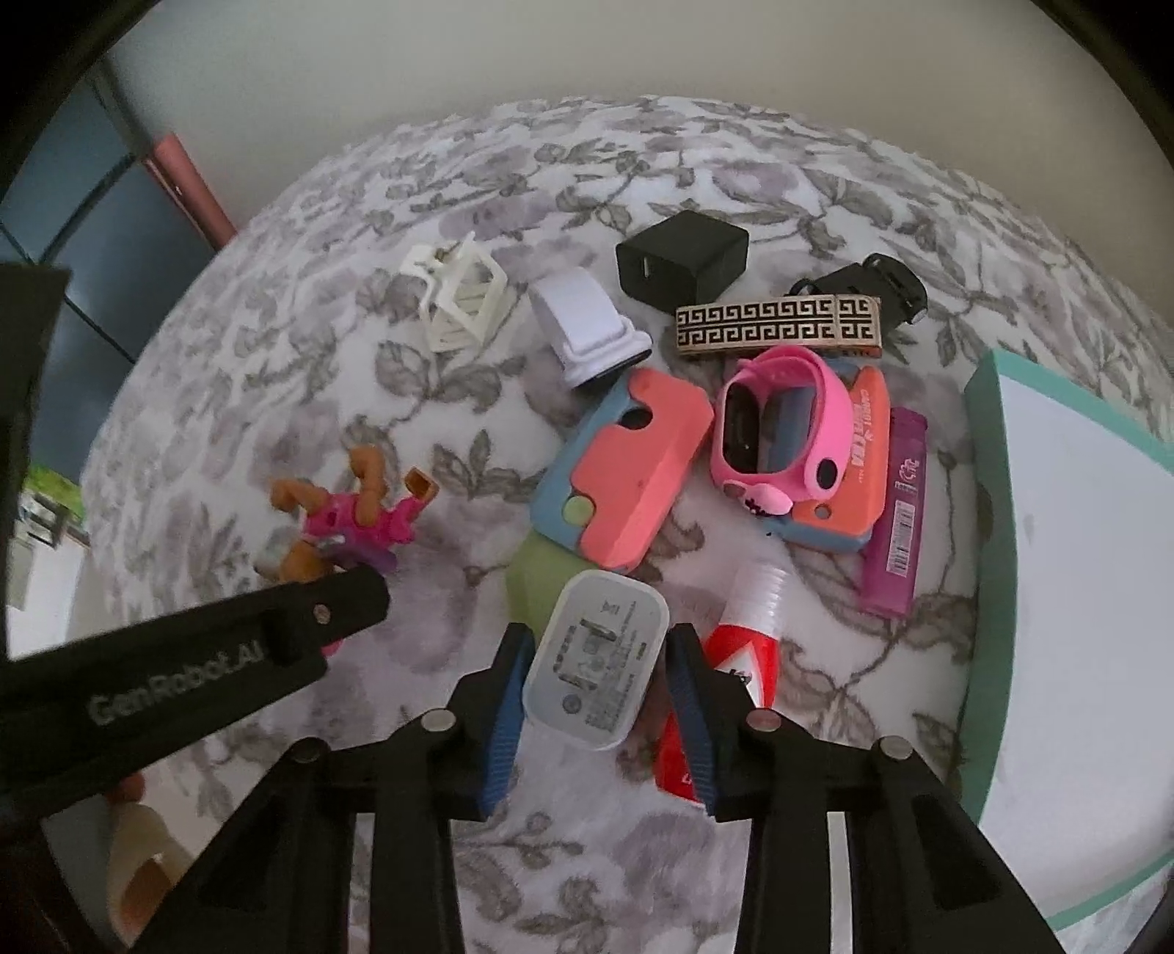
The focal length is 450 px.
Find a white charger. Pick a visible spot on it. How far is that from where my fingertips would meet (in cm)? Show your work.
Where the fingertips would meet: at (599, 641), depth ≈ 12.9 cm
White charger: at (595, 660), depth ≈ 9.9 cm
Ahead = object depth − fingertip depth = 9.9 − 12.9 = -3.0 cm
Right of the fingertips ≈ -0.1 cm
Down from the fingertips ≈ -0.4 cm
Total distance = √(ahead² + right² + down²) = √((-3.0)² + (-0.1)² + (-0.4)²) = 3.0 cm
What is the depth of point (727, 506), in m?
0.150
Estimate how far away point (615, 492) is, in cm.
13.7
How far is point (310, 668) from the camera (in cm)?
6.4
